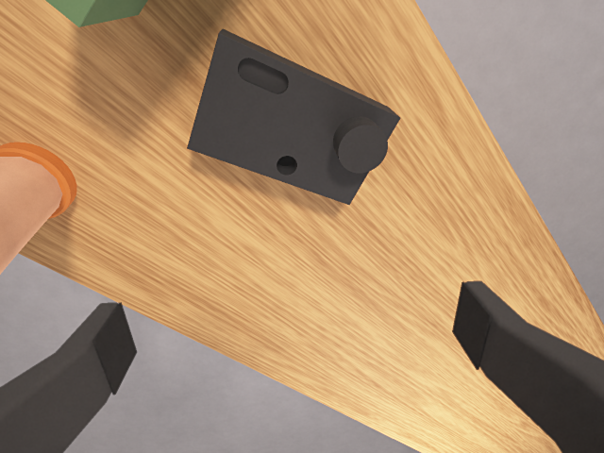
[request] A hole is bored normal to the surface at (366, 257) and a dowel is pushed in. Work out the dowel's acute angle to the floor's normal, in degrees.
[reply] 0 degrees
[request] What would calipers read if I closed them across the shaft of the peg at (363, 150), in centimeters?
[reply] 5.1 cm
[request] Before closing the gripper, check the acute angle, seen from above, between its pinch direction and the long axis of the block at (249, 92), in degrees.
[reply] 26 degrees
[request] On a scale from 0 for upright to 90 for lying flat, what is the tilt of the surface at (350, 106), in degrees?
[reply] 90 degrees
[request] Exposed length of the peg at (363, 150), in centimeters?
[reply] 2.9 cm
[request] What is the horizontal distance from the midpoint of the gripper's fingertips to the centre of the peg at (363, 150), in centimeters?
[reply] 10.4 cm
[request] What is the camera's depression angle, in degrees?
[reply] 55 degrees
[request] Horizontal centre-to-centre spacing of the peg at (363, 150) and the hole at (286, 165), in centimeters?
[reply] 8.0 cm
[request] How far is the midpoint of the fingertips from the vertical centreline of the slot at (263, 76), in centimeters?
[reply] 1.7 cm
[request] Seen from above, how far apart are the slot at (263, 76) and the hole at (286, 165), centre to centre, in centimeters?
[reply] 9.4 cm
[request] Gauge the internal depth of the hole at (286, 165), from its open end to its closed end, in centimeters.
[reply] 2.3 cm
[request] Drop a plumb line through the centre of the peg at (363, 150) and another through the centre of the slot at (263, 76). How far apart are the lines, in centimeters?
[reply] 11.6 cm
